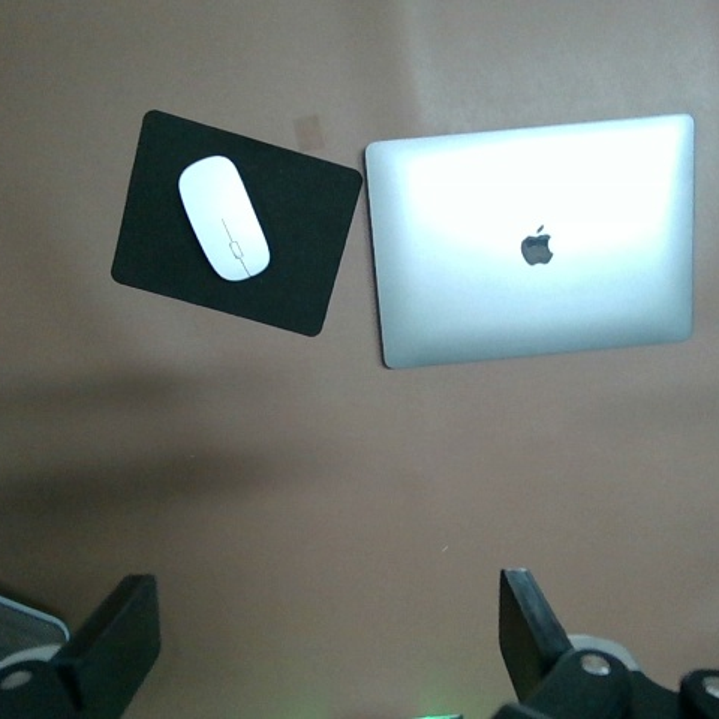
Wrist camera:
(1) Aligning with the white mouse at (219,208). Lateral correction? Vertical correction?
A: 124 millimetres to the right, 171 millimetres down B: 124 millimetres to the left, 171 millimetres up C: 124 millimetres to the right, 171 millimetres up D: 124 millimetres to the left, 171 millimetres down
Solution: B: 124 millimetres to the left, 171 millimetres up
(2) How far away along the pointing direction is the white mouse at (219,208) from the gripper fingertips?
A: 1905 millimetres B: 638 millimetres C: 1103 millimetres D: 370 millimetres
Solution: D: 370 millimetres
